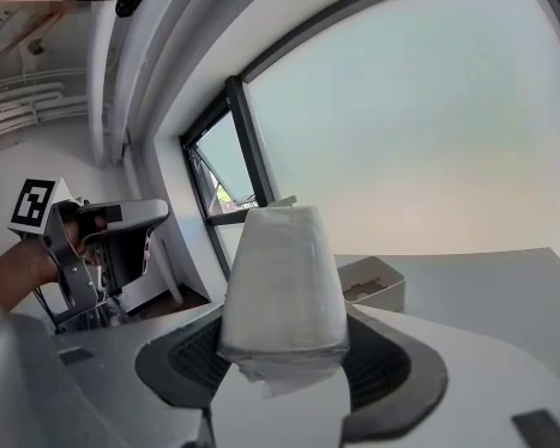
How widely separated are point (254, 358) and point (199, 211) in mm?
1813

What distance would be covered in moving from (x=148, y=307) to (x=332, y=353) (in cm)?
290.0

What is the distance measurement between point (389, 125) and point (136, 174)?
246.9 centimetres

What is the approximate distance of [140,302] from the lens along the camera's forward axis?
6.586ft

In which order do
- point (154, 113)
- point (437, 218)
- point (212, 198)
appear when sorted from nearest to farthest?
point (437, 218), point (154, 113), point (212, 198)

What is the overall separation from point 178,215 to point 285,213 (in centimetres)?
171.7

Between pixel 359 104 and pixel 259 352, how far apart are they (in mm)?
880

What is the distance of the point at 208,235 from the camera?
1.761 meters

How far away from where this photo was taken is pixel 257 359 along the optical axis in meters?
0.078

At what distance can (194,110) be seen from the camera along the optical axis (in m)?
1.175

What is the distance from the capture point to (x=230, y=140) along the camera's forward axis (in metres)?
1.286

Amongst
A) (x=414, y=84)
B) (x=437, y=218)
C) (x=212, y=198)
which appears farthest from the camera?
(x=212, y=198)

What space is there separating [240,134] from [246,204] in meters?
0.577

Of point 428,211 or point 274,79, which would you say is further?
point 274,79

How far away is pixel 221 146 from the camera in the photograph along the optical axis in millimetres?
1394

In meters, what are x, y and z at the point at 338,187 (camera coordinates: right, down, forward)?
(0.291, -0.182, 0.863)

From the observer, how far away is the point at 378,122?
632 millimetres

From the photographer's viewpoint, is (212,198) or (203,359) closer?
(203,359)

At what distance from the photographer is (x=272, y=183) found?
3.616 ft

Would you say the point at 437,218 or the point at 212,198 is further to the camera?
the point at 212,198

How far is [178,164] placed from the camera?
5.114 ft

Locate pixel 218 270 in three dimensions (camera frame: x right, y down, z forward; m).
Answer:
(-0.636, 0.479, 1.820)

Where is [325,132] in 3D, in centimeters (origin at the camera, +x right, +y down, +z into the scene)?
(21.5, -44.0, 79.8)
